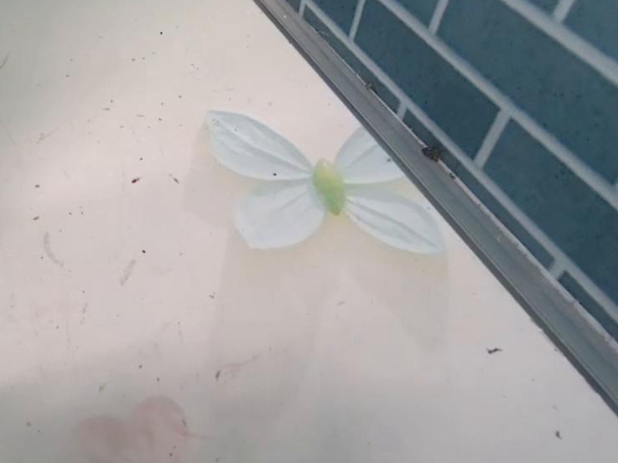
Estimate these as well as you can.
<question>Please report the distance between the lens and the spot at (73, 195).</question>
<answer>It's roughly 0.228 metres from the lens.</answer>
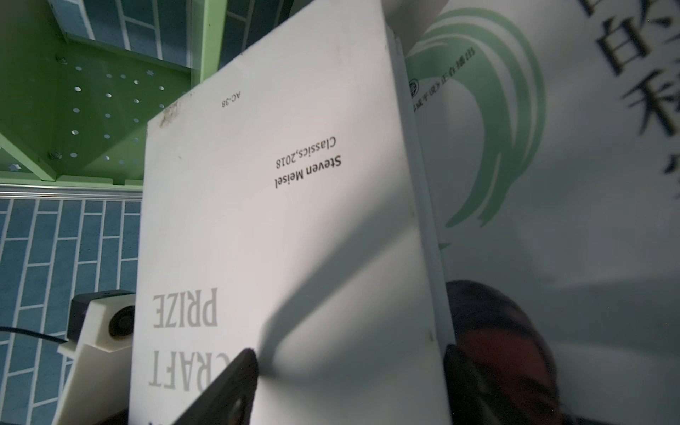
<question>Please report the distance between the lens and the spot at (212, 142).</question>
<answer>It's roughly 0.130 metres from the lens.</answer>
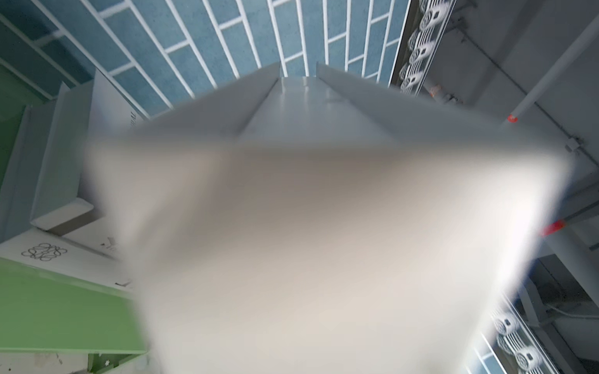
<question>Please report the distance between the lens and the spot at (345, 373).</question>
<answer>It's roughly 0.053 metres from the lens.</answer>
